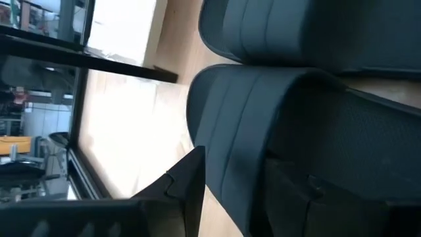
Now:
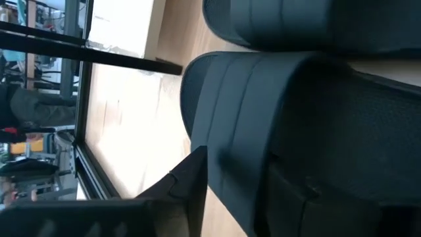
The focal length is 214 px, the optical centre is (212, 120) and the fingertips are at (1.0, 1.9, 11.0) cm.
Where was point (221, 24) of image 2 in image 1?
[214, 40]
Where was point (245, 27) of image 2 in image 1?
[235, 45]
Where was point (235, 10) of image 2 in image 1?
[227, 29]
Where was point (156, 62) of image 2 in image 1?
[153, 71]
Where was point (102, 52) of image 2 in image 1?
[100, 59]
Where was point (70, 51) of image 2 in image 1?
[67, 57]
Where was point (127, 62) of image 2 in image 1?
[124, 69]
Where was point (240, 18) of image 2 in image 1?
[231, 36]
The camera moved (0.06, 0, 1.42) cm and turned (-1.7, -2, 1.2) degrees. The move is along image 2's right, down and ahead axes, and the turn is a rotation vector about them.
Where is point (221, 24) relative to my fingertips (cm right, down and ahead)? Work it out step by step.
Match in image 1: (214, 40)
Lens distortion: small
Corrected for the turn = (214, 40) rotated by (1.7, 2, -1.2) degrees = (220, 33)
Parallax in y = 33 - 24 = 9 px, too small to triangulate
Estimated depth: about 15.1 cm
Right of the camera = (x - centre x) * depth / focal length = (221 - 212) * 15.1 / 214 = 0.6 cm
Down from the camera = (y - centre y) * depth / focal length = (24 - 120) * 15.1 / 214 = -6.8 cm
From the fingertips = (right, down, depth) - fingertips = (0.6, -6.8, 15.1) - (1.0, 1.9, 11.0) = (-0.4, -8.7, 4.1) cm
Between the fingers? no
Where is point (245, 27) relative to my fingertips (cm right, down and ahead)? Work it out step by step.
Match in image 1: (235, 45)
Lens distortion: small
Corrected for the turn = (235, 45) rotated by (1.7, 2, -1.2) degrees = (241, 37)
Parallax in y = 37 - 27 = 10 px
Pixels from centre = 37 - 120 = -83 px
Depth = (focal length * move down - pixels from centre * move ahead) / parallax = (214 * 0 - (-83) * 1.42) / 10 = (0 - (-117.86)) / 10 = 117.86 / 10 = 11.8 cm
Right of the camera = (x - centre x) * depth / focal length = (245 - 212) * 11.8 / 214 = 1.8 cm
Down from the camera = (y - centre y) * depth / focal length = (27 - 120) * 11.8 / 214 = -5.1 cm
From the fingertips = (right, down, depth) - fingertips = (1.8, -5.1, 11.8) - (1.0, 1.9, 11.0) = (0.8, -7.0, 0.8) cm
Between the fingers? no
